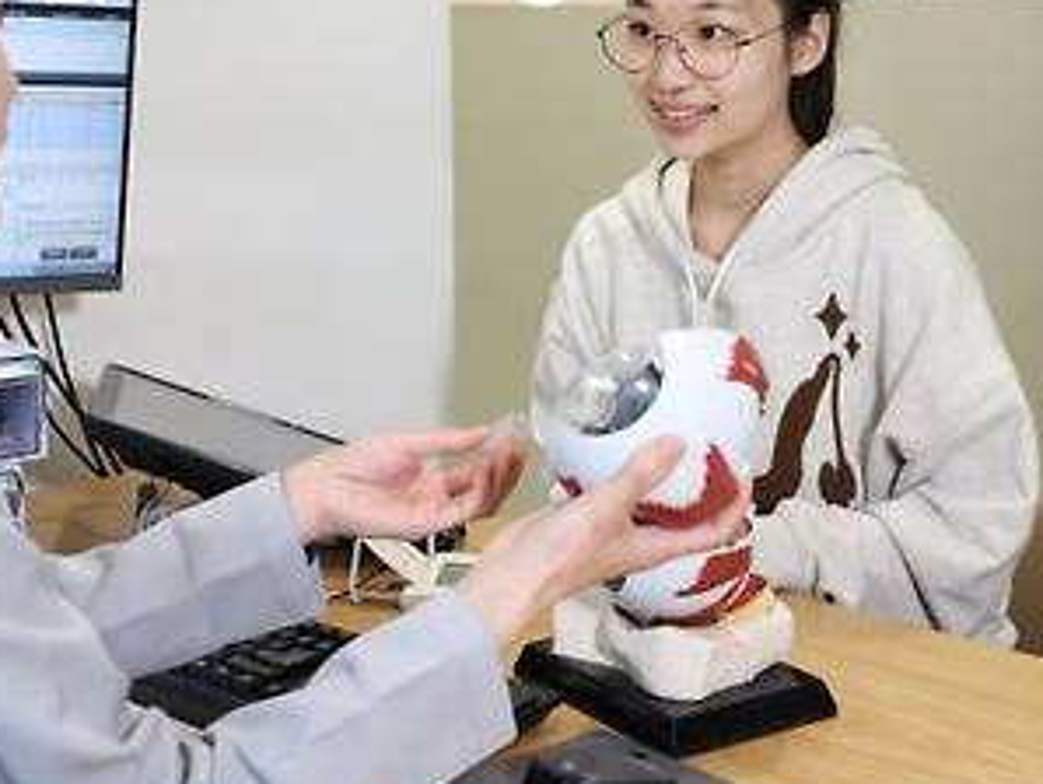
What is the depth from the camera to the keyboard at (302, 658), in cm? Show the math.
Opposite edges: (131, 690), (559, 701)
Real size across the line of sight ≈ 33.5 cm
Size in the image = sqrt((559 - 131)^2 + (701 - 690)^2) = 428 px
Focal length ≈ 1700 px
Distance = focal length * real size / size in the image = 1700 * 33.5 / 428 = 133.1 cm
